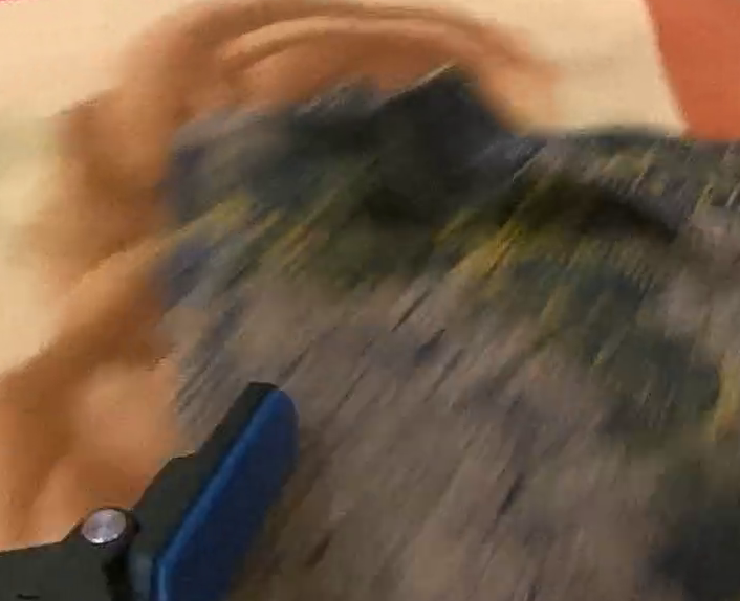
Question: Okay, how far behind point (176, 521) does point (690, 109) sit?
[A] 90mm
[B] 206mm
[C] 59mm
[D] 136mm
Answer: [D]

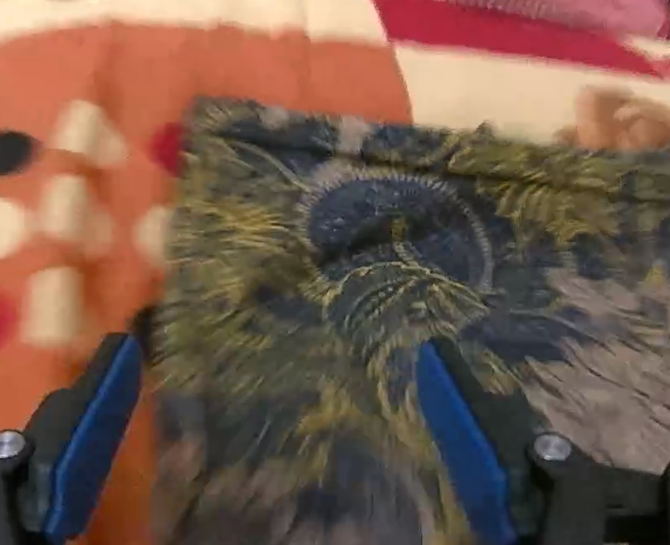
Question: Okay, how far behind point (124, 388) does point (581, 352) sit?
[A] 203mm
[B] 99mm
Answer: [B]

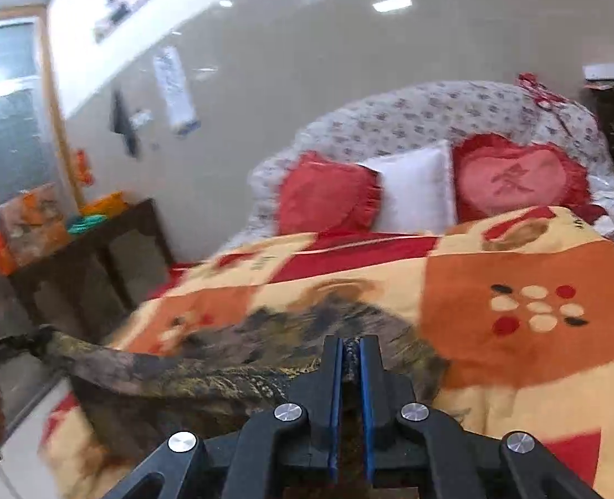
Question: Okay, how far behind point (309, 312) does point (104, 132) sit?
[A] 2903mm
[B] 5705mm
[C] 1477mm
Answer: [C]

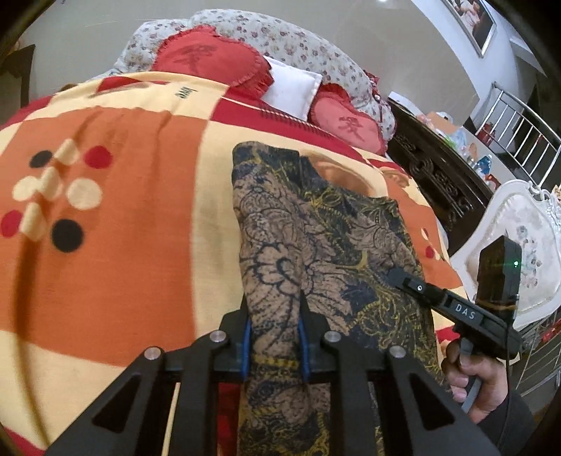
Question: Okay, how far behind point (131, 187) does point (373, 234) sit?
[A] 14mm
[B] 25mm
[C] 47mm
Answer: [C]

